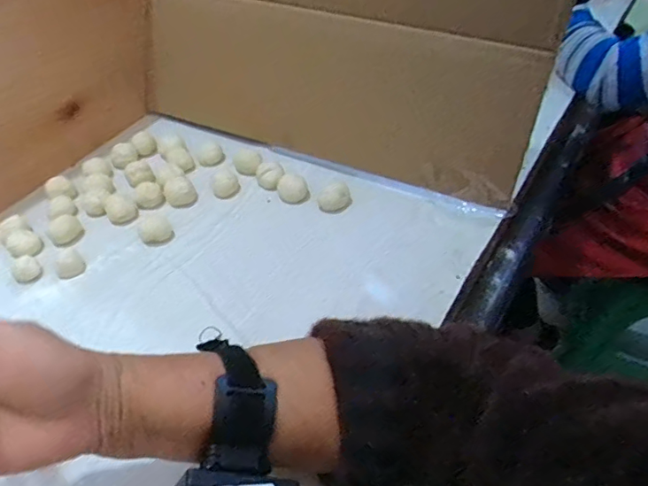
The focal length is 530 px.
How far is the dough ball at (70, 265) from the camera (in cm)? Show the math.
Edges: (70, 248), (70, 278)
Real span ≈ 2.9 cm
Apparent span = 278 - 248 = 30 px
Distance = focal length × real span / apparent span = 530 × 2.9 / 30 = 51.2 cm
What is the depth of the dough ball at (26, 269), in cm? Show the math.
Edges: (11, 270), (42, 270)
Real span ≈ 3.0 cm
Apparent span = 42 - 11 = 31 px
Distance = focal length × real span / apparent span = 530 × 3.0 / 31 = 51.3 cm
